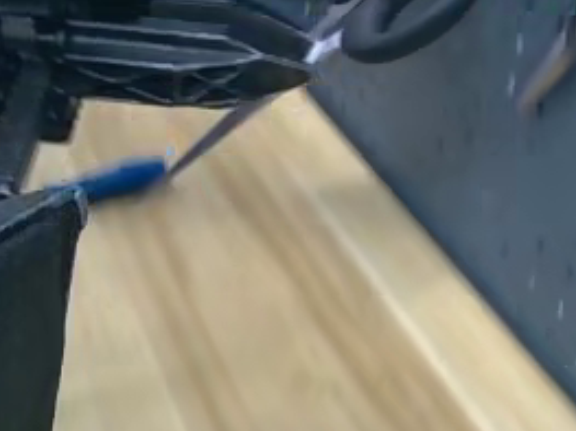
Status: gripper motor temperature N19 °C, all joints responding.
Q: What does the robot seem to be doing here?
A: It seems to be moving a gripped tool over a wooden surface.
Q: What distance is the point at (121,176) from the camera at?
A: around 55.3 cm
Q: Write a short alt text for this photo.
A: A black robot gripper holds a pair of scissors above a wooden surface.
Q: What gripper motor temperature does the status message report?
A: N19 °C
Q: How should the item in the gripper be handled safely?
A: Keep the sharp blades away from people.
